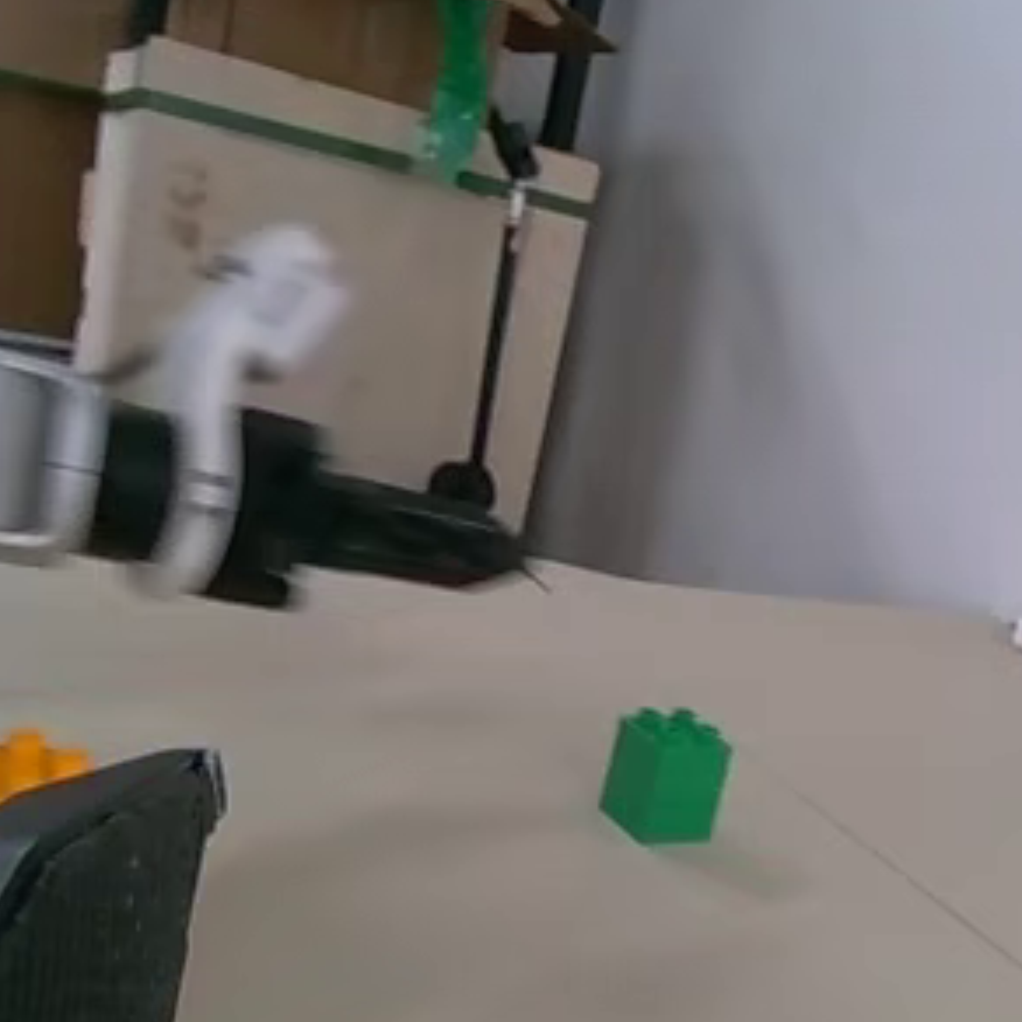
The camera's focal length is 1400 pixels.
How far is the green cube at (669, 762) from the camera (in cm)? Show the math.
Real size ≈ 4.8 cm
Endpoints: (650, 845), (681, 712)
Size in pixels = sqrt((681 - 650)^2 + (845 - 712)^2) = 137 px
Distance = focal length * real size / size in pixels = 1400 * 4.8 / 137 = 49.1 cm
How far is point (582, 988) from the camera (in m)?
0.380
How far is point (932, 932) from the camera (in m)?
0.467
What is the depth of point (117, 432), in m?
0.371
